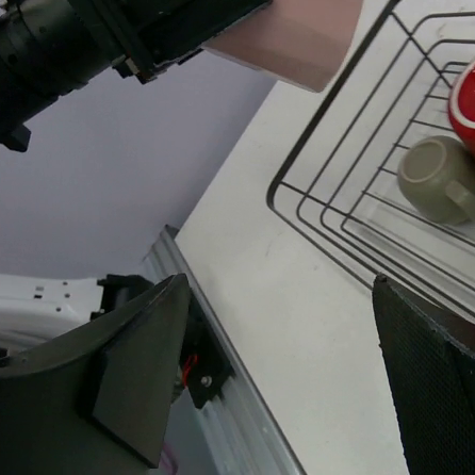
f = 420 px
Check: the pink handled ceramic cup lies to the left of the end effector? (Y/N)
N
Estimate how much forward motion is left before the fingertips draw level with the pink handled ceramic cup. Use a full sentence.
Moving straight along its axis, the tool tip reaches the level of the pink handled ceramic cup after 16.7 centimetres.
